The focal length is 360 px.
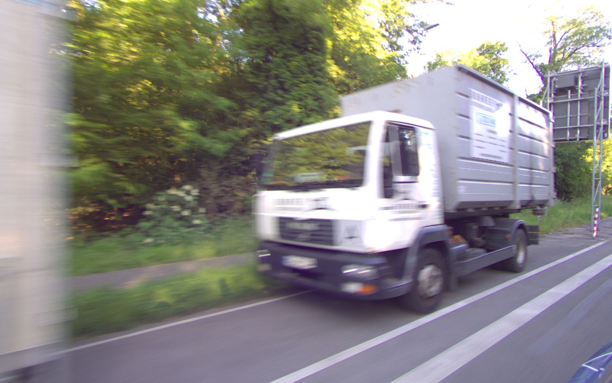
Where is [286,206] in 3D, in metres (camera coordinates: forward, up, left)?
(4.83, -0.19, 0.26)

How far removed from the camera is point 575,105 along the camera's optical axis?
1501 cm

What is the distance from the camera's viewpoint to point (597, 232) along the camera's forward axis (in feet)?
41.7

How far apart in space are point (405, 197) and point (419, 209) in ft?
0.94

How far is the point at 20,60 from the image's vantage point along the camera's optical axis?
2.11 meters

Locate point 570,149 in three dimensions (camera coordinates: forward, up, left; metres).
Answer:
(28.77, 3.23, -20.99)

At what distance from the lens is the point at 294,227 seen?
4.66 m

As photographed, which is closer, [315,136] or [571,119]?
[315,136]

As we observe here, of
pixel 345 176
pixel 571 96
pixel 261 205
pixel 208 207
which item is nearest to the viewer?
pixel 345 176

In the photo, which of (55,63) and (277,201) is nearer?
(55,63)

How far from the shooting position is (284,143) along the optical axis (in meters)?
5.30

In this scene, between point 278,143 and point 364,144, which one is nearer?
point 278,143

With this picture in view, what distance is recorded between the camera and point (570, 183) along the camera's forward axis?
34421 mm

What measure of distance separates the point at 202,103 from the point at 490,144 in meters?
9.22

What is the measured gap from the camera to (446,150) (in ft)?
17.2

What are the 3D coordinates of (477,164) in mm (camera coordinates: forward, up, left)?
(5470, 394, -2582)

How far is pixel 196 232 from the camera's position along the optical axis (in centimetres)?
1057

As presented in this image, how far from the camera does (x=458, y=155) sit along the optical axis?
5125 mm

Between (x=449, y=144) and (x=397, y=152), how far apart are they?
1538 millimetres

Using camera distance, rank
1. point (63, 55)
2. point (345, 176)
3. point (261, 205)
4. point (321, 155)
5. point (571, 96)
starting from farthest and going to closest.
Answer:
point (571, 96) → point (321, 155) → point (261, 205) → point (345, 176) → point (63, 55)

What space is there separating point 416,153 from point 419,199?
0.54m

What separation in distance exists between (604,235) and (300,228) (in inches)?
470

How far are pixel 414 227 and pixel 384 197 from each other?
24.1 inches
